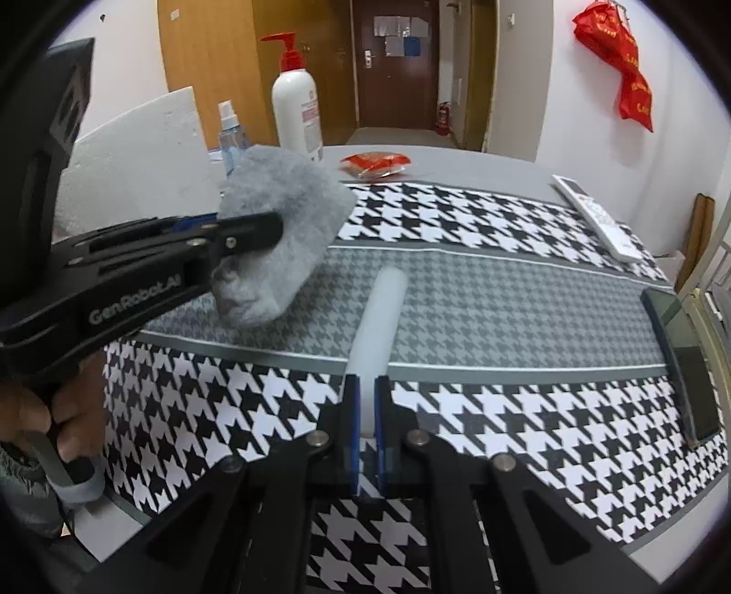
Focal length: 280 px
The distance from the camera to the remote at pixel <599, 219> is 23.2 cm.
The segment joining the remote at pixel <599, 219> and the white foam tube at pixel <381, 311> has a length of 29.5 cm.
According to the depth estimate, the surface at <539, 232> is 23.7 cm from the camera.
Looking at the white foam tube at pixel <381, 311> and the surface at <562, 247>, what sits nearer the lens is the white foam tube at pixel <381, 311>.
